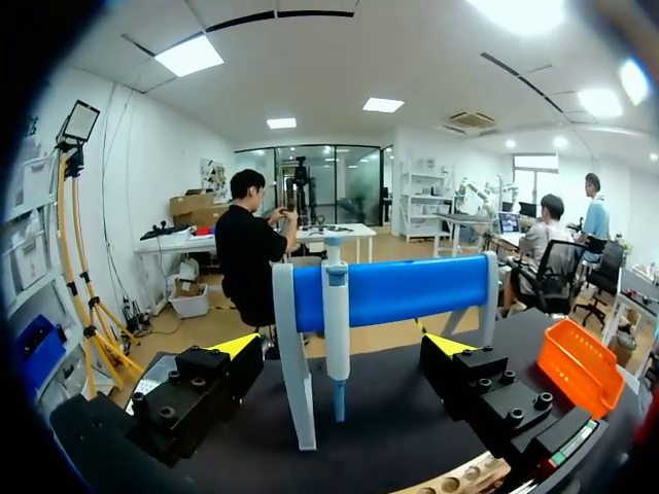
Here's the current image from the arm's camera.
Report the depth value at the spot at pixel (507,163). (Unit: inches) about 169.6 inches
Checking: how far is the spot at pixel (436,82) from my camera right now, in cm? about 193.7 centimetres
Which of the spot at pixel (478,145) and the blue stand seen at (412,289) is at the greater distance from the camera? the spot at pixel (478,145)
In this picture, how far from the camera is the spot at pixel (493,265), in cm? about 25.7 centimetres
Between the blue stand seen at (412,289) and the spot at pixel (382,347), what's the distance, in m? about 1.430 metres
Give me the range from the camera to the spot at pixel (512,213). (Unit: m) about 1.676 metres
